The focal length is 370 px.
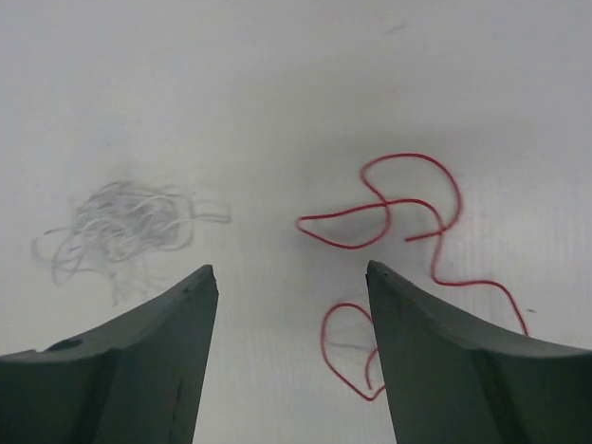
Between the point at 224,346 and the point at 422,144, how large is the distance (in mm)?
192

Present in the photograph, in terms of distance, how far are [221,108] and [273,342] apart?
0.543ft

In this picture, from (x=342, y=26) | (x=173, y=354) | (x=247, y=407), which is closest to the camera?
(x=173, y=354)

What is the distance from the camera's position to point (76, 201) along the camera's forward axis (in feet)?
0.949

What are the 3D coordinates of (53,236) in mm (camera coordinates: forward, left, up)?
(294, 195, -12)

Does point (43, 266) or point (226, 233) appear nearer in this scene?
point (226, 233)

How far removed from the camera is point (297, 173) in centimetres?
24.2

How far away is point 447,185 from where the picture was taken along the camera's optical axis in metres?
0.221

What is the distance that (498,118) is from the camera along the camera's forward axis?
21.3 centimetres

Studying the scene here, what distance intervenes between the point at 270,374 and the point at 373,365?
0.072 metres

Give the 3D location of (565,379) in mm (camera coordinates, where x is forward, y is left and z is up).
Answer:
(46, -34, -20)

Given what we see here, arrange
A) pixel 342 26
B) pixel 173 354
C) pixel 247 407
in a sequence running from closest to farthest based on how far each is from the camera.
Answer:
pixel 173 354, pixel 342 26, pixel 247 407

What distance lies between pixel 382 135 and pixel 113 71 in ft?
0.672

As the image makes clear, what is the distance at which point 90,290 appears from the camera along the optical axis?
0.948 feet

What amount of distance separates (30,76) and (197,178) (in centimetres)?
17.5

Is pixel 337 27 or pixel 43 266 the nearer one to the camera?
pixel 337 27

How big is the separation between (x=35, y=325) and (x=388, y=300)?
0.309 m

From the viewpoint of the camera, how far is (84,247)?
0.948ft

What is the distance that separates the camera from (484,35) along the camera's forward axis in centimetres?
21.3

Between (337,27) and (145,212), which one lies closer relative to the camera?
(337,27)

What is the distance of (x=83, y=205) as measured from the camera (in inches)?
11.33

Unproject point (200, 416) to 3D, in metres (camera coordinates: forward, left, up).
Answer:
(0.271, 0.071, -0.143)

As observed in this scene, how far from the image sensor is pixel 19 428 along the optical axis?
0.158ft
